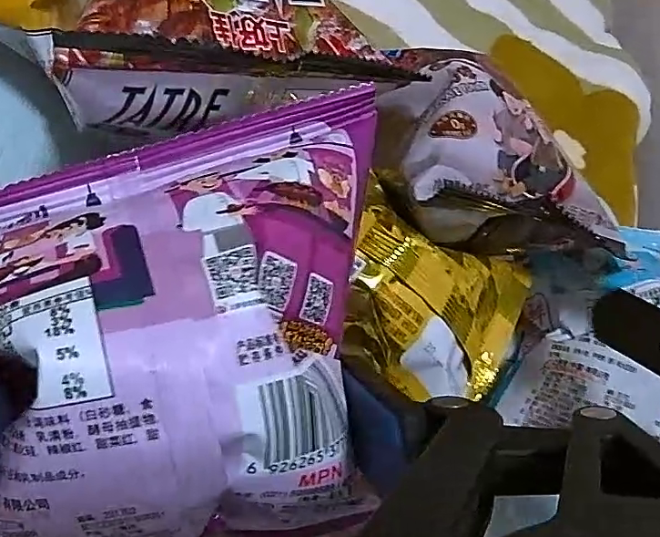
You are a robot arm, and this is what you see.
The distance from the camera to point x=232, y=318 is 0.126 meters.
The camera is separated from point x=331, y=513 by 0.129 meters.
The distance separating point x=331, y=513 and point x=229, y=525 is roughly 0.020 meters.
